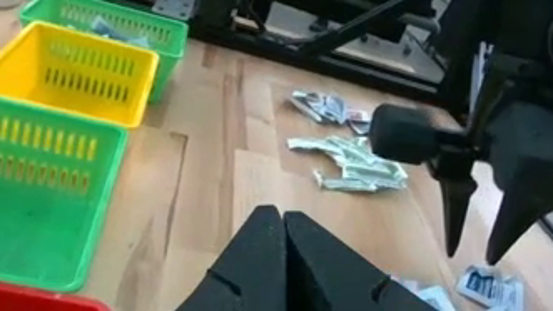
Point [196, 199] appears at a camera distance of 41.8 centimetres.
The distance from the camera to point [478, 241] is 50.5 centimetres.
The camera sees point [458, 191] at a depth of 38.9 centimetres.
